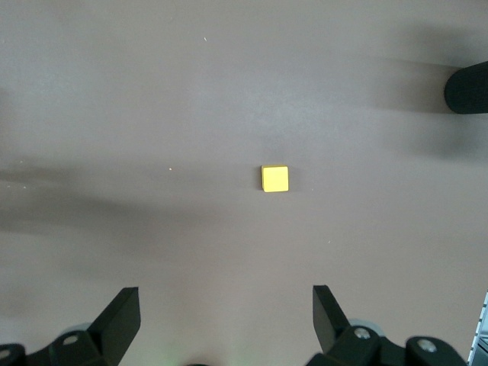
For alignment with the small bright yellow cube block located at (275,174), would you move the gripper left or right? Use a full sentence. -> To line up with the small bright yellow cube block located at (275,174), the gripper must shift right.
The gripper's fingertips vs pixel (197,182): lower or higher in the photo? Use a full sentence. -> The gripper's fingertips are lower in the photo.
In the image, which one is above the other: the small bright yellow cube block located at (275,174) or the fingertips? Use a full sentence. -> In the image, the small bright yellow cube block located at (275,174) is above the fingertips.
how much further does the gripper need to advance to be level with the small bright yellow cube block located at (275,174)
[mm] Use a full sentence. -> The approach-axis offset between the TCP and the small bright yellow cube block located at (275,174) is 431 mm.
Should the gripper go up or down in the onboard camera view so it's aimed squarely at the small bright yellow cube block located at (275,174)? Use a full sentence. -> Pointing the TCP at the small bright yellow cube block located at (275,174) means moving it in the image up.
